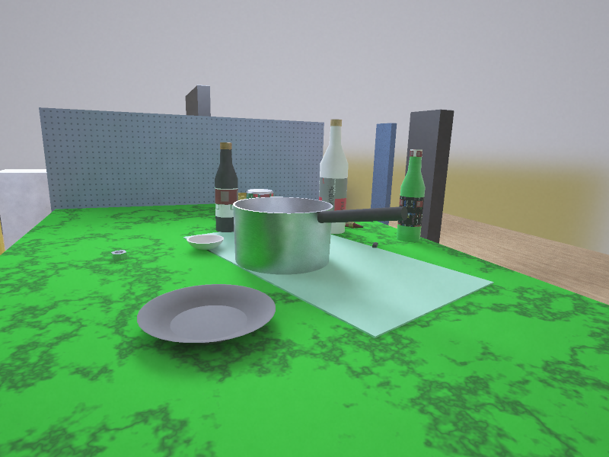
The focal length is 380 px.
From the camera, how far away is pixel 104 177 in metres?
1.29

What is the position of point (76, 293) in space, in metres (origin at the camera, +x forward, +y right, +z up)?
(0.593, -0.357, -0.102)

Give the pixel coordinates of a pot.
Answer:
[293,232]

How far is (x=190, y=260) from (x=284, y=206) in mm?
236

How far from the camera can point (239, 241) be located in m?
0.72

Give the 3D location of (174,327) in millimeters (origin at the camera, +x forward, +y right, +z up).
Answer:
(490, -168, -127)

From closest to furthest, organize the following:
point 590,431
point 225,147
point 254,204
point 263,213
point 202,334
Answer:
point 590,431 < point 202,334 < point 263,213 < point 254,204 < point 225,147

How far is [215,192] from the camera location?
0.99 meters

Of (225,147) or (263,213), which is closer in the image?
(263,213)

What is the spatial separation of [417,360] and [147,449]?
0.29 metres

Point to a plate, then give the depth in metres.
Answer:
[206,313], 0.531 metres

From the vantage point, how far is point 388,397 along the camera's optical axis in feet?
1.22

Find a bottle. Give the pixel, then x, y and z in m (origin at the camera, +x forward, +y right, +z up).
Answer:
(334,174), at (0.994, 0.079, 0.141)

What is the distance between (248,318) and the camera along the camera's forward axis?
1.696ft

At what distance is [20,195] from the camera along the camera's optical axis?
6.170ft

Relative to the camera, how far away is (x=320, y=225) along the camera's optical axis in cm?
70.7

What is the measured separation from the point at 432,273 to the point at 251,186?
0.92 m

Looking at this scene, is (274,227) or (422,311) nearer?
(422,311)

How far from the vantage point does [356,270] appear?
2.411ft

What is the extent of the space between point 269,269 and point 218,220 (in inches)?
13.95
